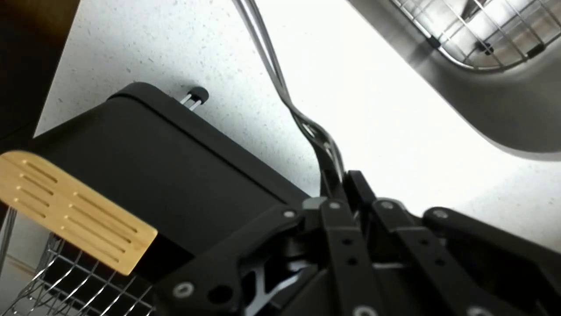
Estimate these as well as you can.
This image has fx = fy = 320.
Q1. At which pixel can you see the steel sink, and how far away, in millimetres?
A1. (x=504, y=105), 450 millimetres

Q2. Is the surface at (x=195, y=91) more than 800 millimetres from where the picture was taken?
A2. no

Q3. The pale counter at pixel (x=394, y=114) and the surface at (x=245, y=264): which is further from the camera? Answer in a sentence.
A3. The pale counter at pixel (x=394, y=114) is deeper.

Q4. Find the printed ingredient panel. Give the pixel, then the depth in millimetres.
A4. I can't spot any printed ingredient panel.

